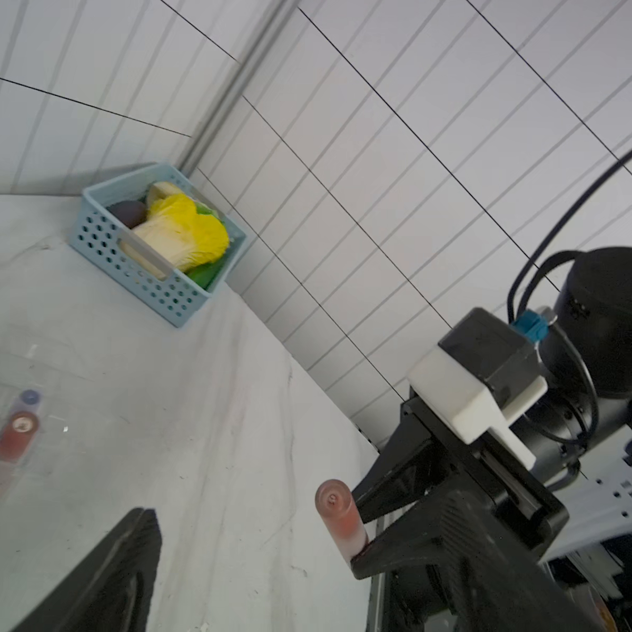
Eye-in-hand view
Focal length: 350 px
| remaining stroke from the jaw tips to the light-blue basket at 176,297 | 15.7 inches |
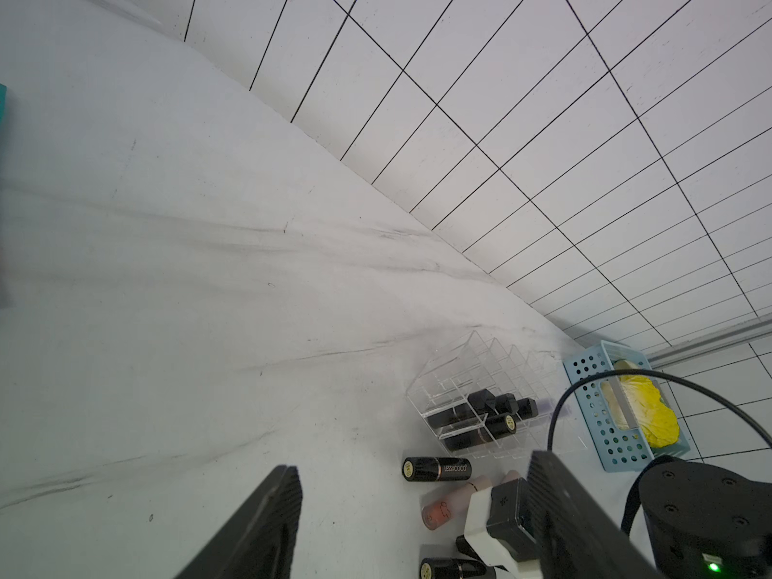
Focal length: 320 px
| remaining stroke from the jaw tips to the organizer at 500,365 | 13.0 inches |
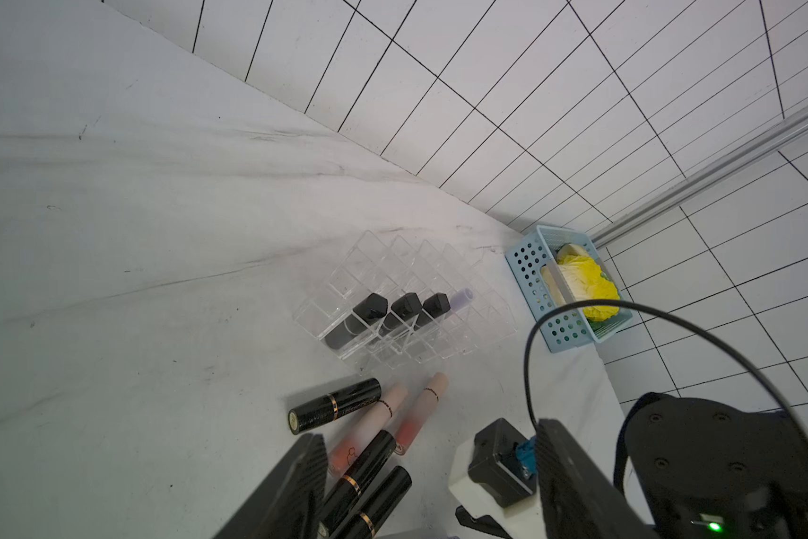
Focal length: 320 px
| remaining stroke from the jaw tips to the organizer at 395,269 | 11.5 inches |
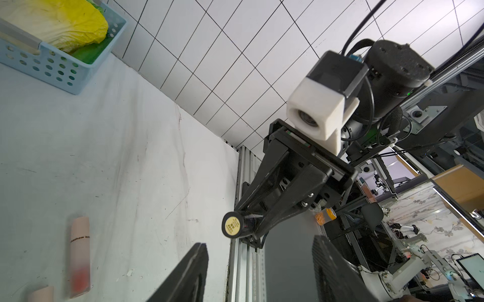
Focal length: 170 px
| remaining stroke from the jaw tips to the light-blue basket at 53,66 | 10.4 inches |
